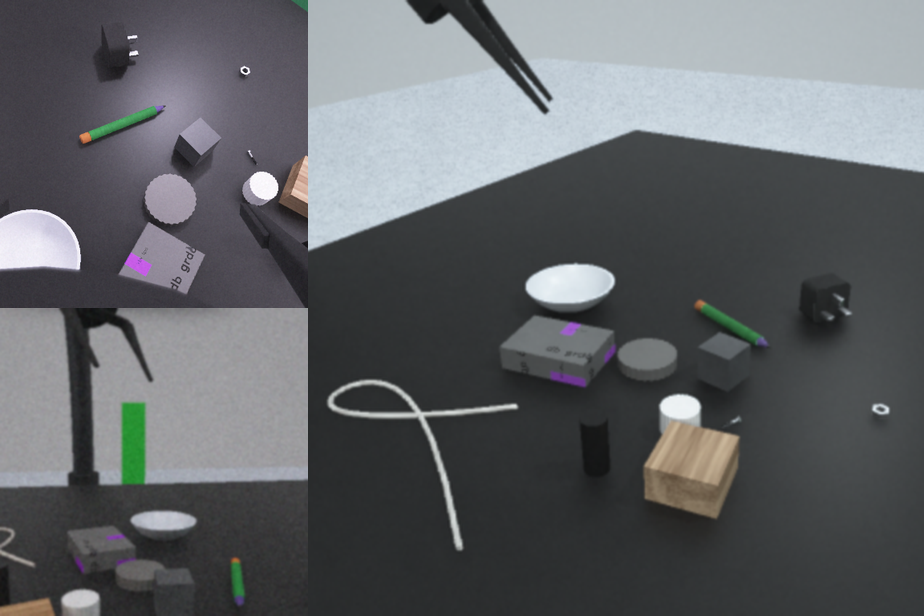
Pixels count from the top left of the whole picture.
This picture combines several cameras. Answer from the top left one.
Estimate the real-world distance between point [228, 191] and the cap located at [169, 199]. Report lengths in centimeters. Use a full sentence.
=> A straight line from point [228, 191] to the cap located at [169, 199] would be 7.8 centimeters long.
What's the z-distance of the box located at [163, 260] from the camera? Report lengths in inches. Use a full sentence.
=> The z-distance from the camera to the box located at [163, 260] is 14.6 inches.
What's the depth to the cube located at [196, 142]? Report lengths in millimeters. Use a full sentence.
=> From where the picture was taken, the cube located at [196, 142] is about 421 millimeters away.
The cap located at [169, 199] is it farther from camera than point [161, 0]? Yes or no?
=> No
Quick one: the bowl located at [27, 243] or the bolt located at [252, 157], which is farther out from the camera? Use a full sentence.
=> Ranking the bolt located at [252, 157] and the bowl located at [27, 243] by depth, the farther comes out as the bolt.
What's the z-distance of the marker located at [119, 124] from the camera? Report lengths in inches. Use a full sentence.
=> The distance between the lens and the marker located at [119, 124] is 17.5 inches.
